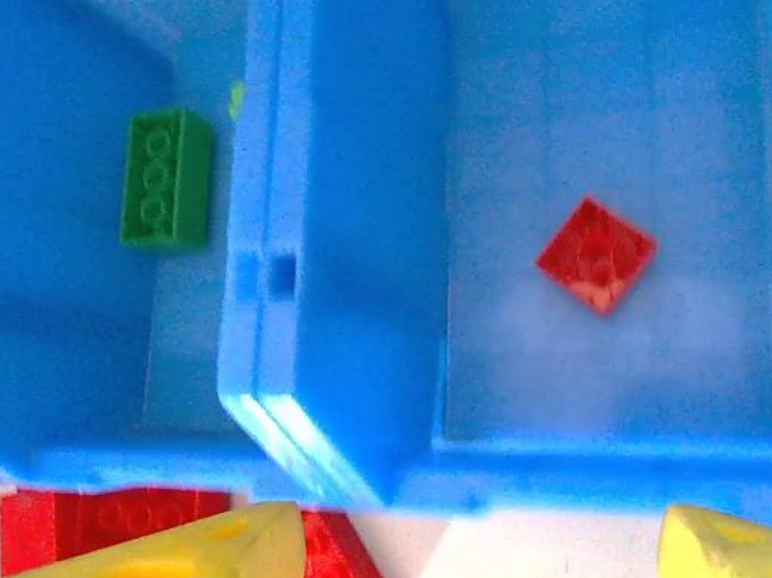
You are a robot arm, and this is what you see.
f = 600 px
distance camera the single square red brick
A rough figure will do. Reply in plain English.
The picture puts the single square red brick at a depth of 214 mm.
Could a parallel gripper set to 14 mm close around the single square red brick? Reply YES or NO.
NO
